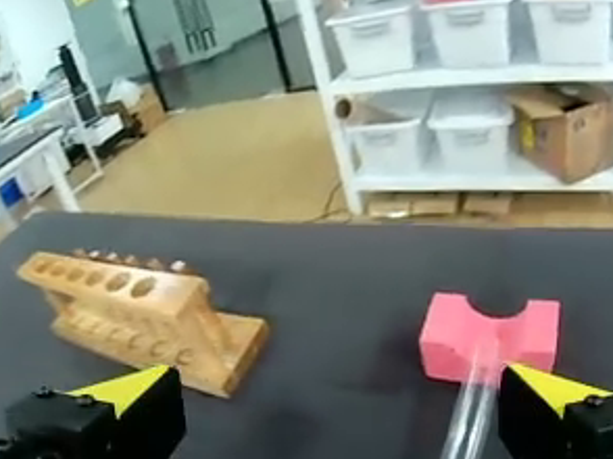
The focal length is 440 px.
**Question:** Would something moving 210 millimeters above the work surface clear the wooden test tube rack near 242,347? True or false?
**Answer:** True.

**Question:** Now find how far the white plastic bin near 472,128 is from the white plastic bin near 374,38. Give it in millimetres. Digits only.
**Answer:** 458

